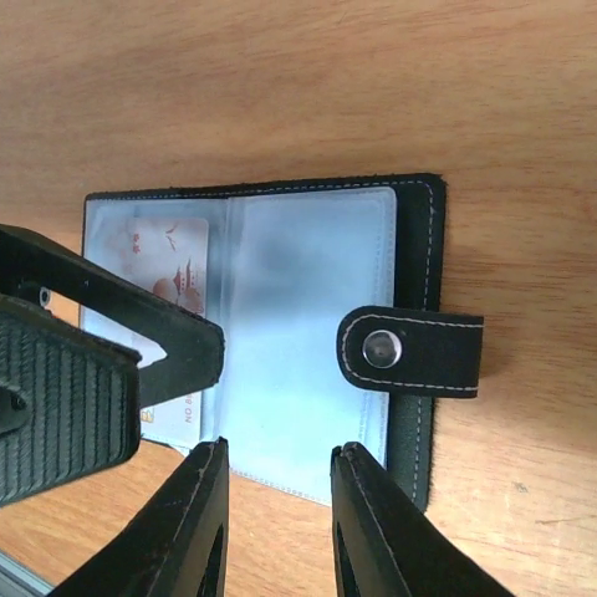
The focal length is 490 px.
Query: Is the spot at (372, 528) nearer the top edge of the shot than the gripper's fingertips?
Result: no
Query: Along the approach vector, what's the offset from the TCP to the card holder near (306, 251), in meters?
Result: 0.076
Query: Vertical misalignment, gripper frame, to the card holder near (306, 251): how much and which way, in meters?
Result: up: 0.016
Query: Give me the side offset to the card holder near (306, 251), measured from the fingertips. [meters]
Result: right: 0.008
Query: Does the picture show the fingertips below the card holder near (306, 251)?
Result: yes
